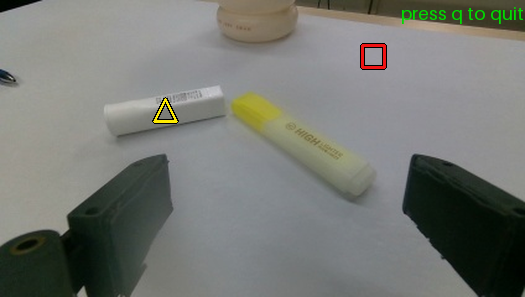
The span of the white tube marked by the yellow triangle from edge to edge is 2.2 cm.
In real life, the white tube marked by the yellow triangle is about 8.6 cm long.
